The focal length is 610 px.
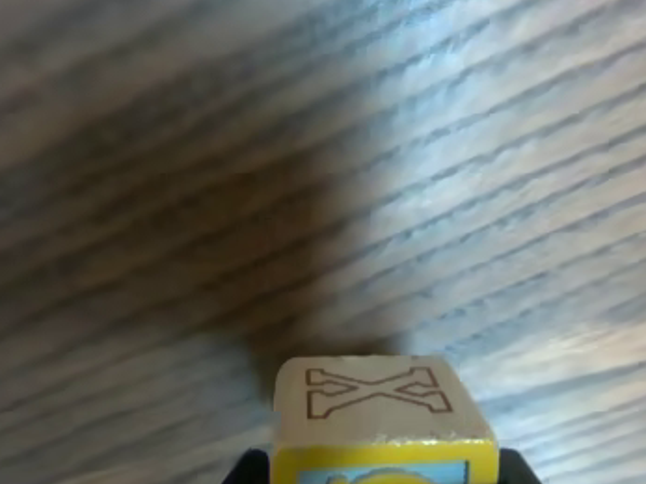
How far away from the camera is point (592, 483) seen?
0.437 ft

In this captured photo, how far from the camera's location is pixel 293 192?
11.6 centimetres

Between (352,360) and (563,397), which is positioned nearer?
(352,360)

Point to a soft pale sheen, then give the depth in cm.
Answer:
(425, 10), 10.9 cm

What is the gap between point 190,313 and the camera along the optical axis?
4.73 inches

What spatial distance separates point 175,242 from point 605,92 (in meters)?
0.087

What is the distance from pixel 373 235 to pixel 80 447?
7.4 cm

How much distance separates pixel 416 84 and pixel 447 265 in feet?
0.116

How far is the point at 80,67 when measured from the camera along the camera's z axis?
109 millimetres

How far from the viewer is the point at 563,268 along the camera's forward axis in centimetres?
12.1

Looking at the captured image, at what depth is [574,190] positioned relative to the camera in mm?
118

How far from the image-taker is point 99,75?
110mm

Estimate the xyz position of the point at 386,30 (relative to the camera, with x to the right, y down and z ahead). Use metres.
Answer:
(0.012, -0.038, 0.110)

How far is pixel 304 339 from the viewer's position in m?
0.122

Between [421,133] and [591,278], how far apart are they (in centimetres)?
4.7

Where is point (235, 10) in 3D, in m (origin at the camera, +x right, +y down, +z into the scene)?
(-0.015, -0.040, 0.108)
